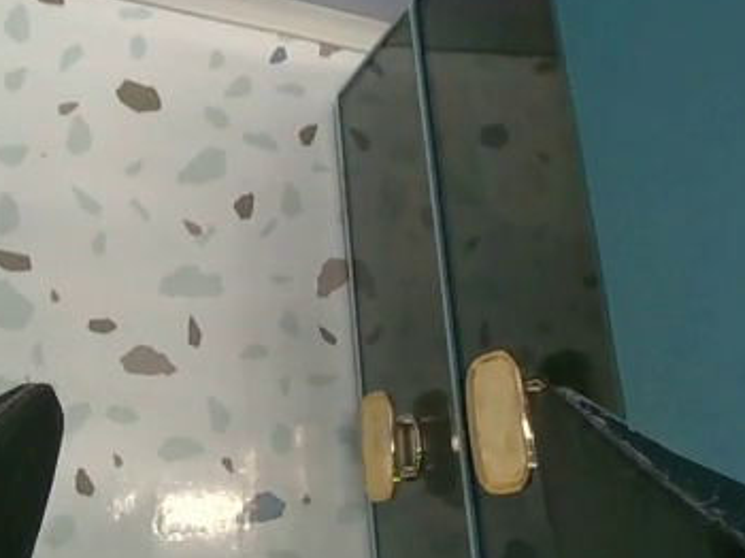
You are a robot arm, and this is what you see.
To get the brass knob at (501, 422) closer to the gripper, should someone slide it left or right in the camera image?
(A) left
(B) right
A
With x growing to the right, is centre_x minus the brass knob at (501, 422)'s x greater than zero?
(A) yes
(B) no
B
